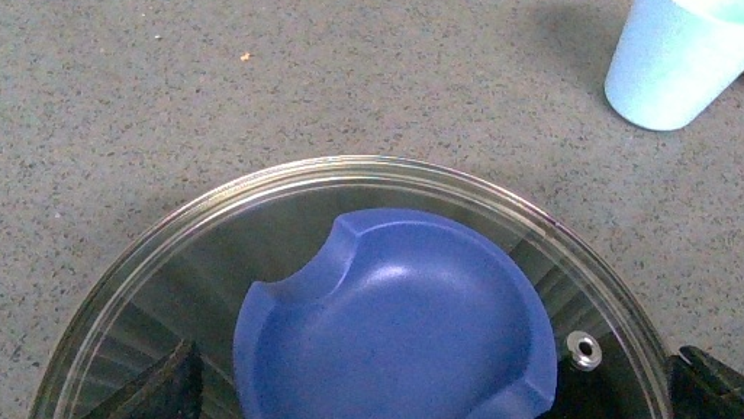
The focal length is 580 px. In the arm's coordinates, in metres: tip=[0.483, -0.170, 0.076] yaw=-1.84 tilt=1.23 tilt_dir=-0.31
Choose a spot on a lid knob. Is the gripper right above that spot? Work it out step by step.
Lid knob: pixel (392, 357)
Where the gripper would land: (422, 376)
Gap right in the picture ≈ -0.005 m
Gap up in the picture ≈ 0.004 m
Picture right, in the arm's axes = (cos(yaw), sin(yaw)) = (cos(-1.84), sin(-1.84)) = (-0.266, -0.964)
Picture up, in the arm's axes = (-sin(yaw), cos(yaw)) = (0.964, -0.266)
Move = gap right × picture right + gap up × picture up = -0.005 × (-0.266, -0.964) + 0.004 × (0.964, -0.266) = (0.005, 0.004) m
Goal = tip + move = (0.483, -0.170) + (0.005, 0.004) = (0.488, -0.166) m
Length of the move = √(0.005² + 0.004²) = 0.006 m
Lined up (within 0.02 m)? 0.006 < 0.02, so yes
